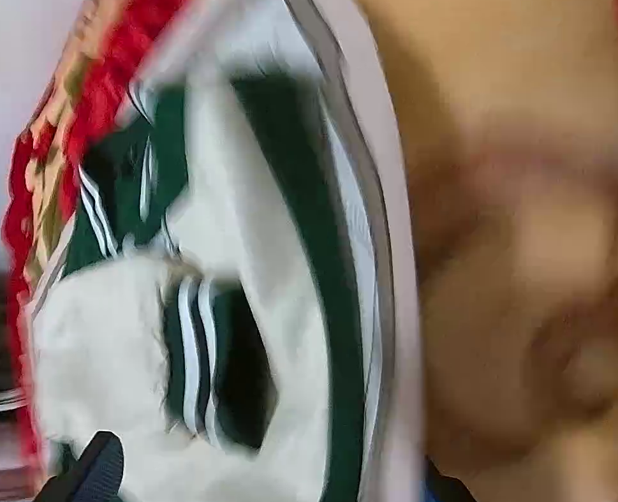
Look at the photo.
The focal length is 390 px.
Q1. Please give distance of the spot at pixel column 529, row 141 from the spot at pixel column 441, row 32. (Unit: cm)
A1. 6.6cm.

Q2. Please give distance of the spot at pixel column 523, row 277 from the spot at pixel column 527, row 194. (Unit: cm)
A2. 3.1cm.

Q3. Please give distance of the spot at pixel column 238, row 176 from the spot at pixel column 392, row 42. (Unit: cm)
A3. 10.1cm.

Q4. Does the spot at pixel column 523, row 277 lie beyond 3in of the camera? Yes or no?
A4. Yes.

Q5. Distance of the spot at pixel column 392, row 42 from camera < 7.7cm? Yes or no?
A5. No.

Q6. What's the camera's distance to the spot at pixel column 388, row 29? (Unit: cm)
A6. 16.8cm.

